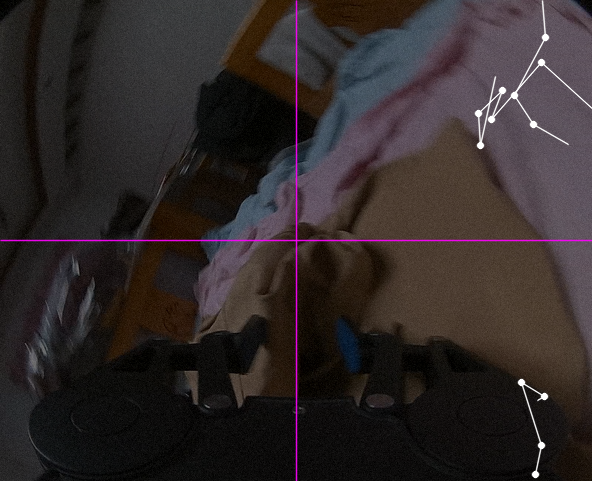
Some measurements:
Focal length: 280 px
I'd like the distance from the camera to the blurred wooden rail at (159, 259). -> 73.2 cm.
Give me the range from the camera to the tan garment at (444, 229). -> 17.0 cm.
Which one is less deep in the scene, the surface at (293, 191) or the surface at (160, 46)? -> The surface at (293, 191).
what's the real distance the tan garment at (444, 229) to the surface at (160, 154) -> 292.9 cm.
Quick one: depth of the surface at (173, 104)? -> 199.2 cm.
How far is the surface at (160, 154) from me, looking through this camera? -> 244.5 cm.
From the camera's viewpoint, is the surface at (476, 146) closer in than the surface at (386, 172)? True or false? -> True.
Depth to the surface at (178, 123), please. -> 215.5 cm.
